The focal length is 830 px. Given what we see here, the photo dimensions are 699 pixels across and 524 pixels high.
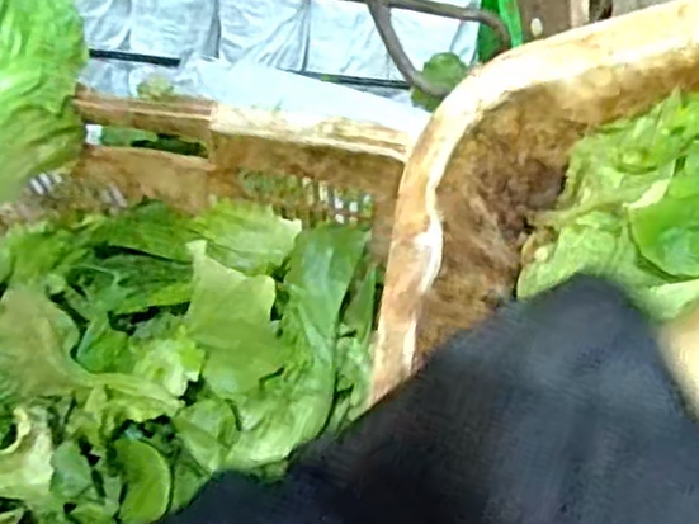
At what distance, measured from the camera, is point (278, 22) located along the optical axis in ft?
3.485

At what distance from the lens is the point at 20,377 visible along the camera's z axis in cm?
59.2

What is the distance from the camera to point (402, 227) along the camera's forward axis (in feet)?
1.403

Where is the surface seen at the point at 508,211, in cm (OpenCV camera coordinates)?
(9.1, -2.9, 47.3)

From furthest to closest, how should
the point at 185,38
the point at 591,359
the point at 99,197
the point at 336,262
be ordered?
the point at 185,38
the point at 99,197
the point at 336,262
the point at 591,359

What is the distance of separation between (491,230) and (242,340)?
19.6 centimetres

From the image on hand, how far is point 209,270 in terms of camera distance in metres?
0.549

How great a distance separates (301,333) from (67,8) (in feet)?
0.870

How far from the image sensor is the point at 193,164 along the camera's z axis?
24.08 inches

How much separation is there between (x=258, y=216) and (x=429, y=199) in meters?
0.246

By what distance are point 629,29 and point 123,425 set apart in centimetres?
39.3

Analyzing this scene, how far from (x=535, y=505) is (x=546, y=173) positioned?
0.293 meters

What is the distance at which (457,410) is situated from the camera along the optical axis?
22.7 centimetres

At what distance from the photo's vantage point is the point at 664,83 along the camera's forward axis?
1.258 ft

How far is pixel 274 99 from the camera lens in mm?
969

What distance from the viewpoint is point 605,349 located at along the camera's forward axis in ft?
0.705

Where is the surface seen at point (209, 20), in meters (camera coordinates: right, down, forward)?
(-0.176, -0.305, 1.058)

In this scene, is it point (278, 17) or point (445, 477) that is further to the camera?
point (278, 17)

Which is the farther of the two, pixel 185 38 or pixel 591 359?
pixel 185 38

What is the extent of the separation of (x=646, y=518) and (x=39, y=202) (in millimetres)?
625

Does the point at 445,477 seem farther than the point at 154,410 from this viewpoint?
No

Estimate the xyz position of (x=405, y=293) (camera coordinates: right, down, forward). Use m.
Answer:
(0.028, 0.016, 0.411)

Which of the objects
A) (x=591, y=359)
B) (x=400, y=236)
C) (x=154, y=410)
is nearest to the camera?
(x=591, y=359)
